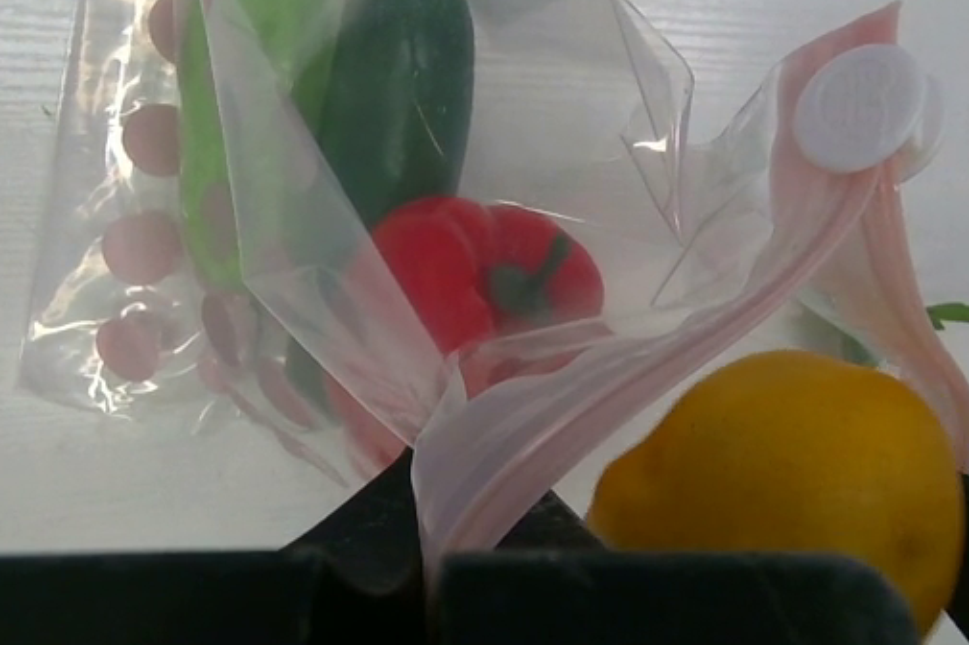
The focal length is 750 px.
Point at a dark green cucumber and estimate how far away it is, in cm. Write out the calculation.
Position in the image: (400, 95)
Opposite edges: (331, 76), (470, 102)
Size in pixels = √((470 − 331)² + (102 − 76)²) = 141 px
Real size ≈ 5.3 cm
Depth = focal length × real size / size in pixels = 750 × 5.3 / 141 = 28.2 cm
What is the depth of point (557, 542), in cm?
7.9
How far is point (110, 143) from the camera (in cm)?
26.8
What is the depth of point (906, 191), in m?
0.344
